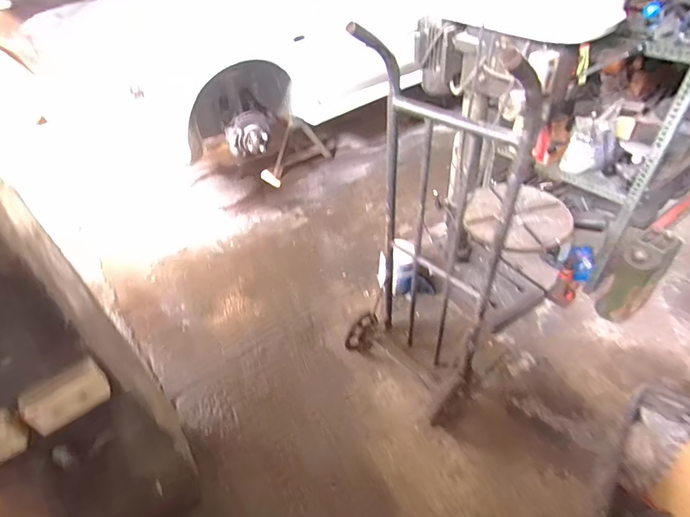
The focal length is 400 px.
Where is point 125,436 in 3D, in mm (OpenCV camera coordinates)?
(-524, 427, 956)

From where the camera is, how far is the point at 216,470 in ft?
4.451

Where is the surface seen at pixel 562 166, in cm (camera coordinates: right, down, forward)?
(89.7, -37.9, 164.9)

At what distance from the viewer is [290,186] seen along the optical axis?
8.683ft

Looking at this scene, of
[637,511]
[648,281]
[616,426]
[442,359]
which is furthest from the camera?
[648,281]

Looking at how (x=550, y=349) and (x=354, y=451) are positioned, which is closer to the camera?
(x=354, y=451)

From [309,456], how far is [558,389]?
0.953 meters

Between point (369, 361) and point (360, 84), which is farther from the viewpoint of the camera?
point (360, 84)

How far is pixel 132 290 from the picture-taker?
204.5cm

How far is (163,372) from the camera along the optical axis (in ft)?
5.412

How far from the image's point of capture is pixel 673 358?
1.582m

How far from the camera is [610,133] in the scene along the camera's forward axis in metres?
1.495

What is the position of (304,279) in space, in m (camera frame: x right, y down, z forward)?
(-0.205, 0.106, 2.013)

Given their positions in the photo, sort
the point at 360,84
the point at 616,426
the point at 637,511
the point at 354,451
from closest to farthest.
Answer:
the point at 637,511 → the point at 616,426 → the point at 354,451 → the point at 360,84

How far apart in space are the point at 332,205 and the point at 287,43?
35.98 inches

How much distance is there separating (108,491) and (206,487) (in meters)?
0.375

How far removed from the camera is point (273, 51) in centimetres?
223.5

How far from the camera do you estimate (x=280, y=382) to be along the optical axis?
1579mm

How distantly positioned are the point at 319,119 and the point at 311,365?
1485 mm

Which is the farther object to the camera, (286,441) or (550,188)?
(550,188)

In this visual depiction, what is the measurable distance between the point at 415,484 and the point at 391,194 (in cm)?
94.3

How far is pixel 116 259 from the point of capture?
7.493 ft

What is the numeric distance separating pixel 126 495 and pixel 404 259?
4.061ft
